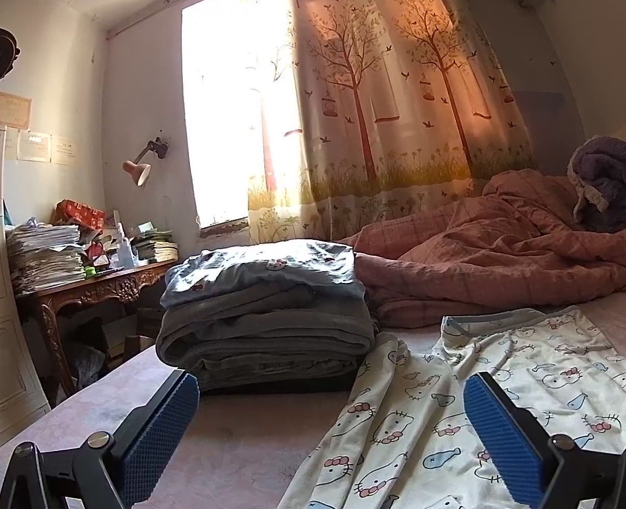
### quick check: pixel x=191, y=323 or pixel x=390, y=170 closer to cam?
pixel x=191, y=323

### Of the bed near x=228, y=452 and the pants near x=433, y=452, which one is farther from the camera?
The bed sits farther back.

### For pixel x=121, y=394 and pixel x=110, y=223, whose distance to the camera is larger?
The more distant is pixel x=110, y=223.

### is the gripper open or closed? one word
Open

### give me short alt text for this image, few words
Gripper over a bed with folded bedding

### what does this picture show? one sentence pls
A robot gripper with two blue pads is held over a bed with a folded grey blanket, white Hello Kitty print fabric and a rumpled pink quilt, next to a curtained window and a cluttered wooden desk.

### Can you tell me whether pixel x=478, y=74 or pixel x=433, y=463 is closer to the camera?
Pixel x=433, y=463 is nearer.

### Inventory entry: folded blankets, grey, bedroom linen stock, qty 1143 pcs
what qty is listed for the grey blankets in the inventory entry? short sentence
The entry lists 1143 pcs of grey folded blankets.

